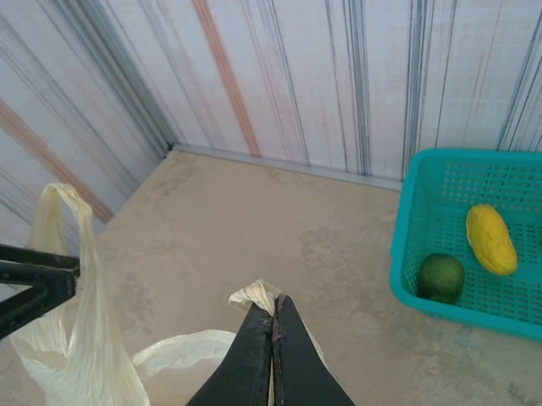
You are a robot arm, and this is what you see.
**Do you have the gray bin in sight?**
no

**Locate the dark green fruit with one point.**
(440, 277)

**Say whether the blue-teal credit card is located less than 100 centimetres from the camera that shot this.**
not in view

